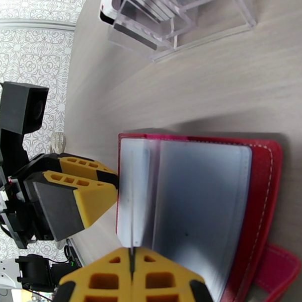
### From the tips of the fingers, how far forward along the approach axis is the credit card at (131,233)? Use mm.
55mm

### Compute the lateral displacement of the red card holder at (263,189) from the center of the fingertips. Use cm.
4.6cm right

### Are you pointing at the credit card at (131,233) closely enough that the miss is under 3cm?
No

